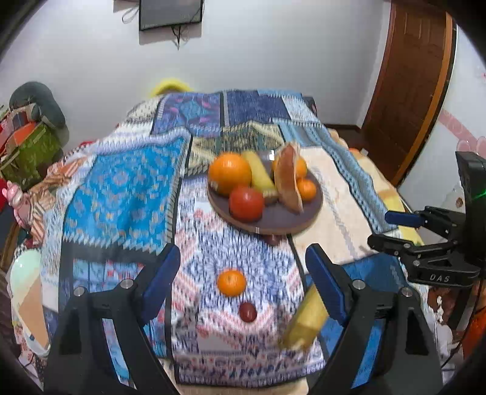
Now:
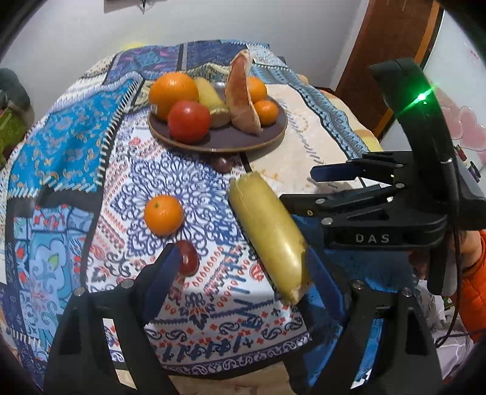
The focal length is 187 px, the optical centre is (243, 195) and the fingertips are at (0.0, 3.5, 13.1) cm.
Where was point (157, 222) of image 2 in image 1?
[228, 289]
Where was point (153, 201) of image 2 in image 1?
[226, 274]
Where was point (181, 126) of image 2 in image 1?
[241, 211]
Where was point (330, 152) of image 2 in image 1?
[355, 222]
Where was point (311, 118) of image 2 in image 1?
[342, 187]
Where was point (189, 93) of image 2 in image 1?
[245, 176]
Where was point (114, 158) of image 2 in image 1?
[181, 227]
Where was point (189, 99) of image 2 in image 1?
[246, 183]
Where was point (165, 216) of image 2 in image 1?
[234, 285]
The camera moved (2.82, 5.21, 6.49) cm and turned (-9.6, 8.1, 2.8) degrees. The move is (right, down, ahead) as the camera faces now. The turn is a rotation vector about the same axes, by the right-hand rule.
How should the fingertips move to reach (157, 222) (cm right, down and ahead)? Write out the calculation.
Same point in image 1: (228, 289)
Lens distortion: too large to triangulate
Estimated depth ≈ 13.4 cm
Right of the camera ≈ -6.7 cm
Down from the camera ≈ 2.1 cm
Offset = (right, down, depth) - fingertips = (-6.7, 2.1, 13.4) - (0.0, 3.5, 13.1) = (-6.7, -1.4, 0.3) cm
Is that point where the fingertips would close? no
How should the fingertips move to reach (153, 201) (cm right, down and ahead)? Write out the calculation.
Same point in image 1: (226, 274)
Lens distortion: too large to triangulate
Estimated depth ≈ 13.9 cm
Right of the camera ≈ -7.3 cm
Down from the camera ≈ 0.5 cm
Offset = (right, down, depth) - fingertips = (-7.3, 0.5, 13.9) - (0.0, 3.5, 13.1) = (-7.3, -3.0, 0.8) cm
Is that point where the fingertips would close? no
